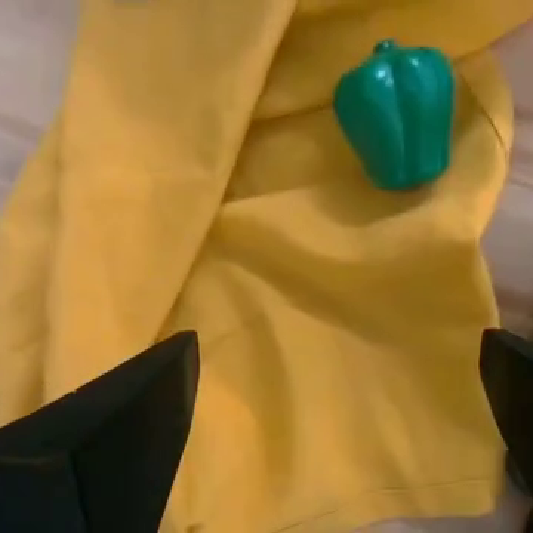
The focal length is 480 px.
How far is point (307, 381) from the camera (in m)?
0.220
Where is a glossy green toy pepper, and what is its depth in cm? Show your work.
Location: (399, 114)
Edge pixels: (394, 42), (394, 188)
Size in the image = 188 - 42 = 146 px
Physical size ≈ 5.7 cm
Distance = focal length * physical size / size in the image = 480 * 5.7 / 146 = 18.7 cm
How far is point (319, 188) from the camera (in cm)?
21.6
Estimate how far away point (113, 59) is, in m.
0.227
